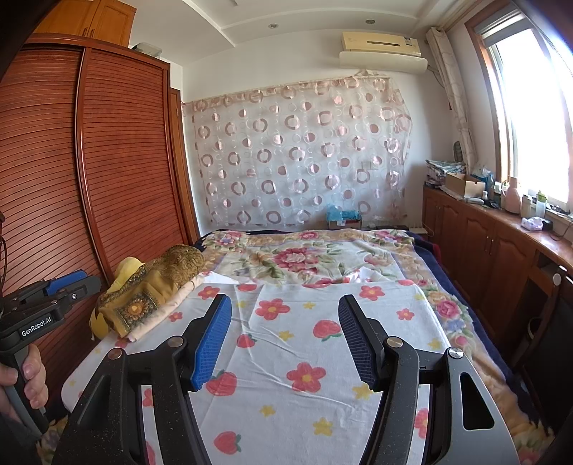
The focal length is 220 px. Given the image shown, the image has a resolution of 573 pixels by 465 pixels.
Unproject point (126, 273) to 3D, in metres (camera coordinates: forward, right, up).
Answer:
(0.602, -0.536, -0.100)

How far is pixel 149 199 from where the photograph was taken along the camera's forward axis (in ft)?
3.400

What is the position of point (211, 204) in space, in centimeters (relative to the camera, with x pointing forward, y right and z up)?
(222.4, -79.3, 41.1)

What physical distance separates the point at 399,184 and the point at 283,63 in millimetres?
1598

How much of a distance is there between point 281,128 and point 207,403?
80.63 inches

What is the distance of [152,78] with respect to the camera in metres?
0.865

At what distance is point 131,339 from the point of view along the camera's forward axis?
1.069ft

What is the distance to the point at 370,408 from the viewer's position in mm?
198

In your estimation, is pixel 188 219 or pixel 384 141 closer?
pixel 188 219

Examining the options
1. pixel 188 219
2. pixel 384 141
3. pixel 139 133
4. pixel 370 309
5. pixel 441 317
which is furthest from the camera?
pixel 384 141

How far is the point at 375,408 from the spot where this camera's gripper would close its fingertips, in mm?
205

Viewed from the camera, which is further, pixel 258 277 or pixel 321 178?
pixel 321 178

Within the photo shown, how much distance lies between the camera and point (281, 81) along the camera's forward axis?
1.662 meters

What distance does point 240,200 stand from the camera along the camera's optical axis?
2.157m

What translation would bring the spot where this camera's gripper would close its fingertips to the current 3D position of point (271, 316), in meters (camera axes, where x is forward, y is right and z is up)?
(0.267, -0.029, -0.098)

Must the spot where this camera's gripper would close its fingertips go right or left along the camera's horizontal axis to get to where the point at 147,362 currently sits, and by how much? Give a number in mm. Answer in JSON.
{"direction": "left", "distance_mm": 56}

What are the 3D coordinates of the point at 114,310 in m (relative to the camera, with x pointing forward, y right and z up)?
(0.342, -0.355, -0.138)

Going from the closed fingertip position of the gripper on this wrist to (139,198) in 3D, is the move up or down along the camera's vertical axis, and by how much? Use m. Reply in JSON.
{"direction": "up", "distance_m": 0.273}

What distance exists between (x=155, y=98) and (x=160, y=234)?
0.847 m

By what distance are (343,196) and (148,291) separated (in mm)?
1864

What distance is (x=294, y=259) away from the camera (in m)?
1.172

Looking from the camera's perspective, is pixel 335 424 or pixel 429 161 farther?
pixel 429 161

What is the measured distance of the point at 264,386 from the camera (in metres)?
0.254

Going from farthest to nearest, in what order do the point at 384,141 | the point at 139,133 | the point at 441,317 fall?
the point at 384,141, the point at 139,133, the point at 441,317

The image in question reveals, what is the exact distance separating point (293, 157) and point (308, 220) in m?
0.620

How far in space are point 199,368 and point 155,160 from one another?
133.7 centimetres

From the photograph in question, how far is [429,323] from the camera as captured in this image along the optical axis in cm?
30.5
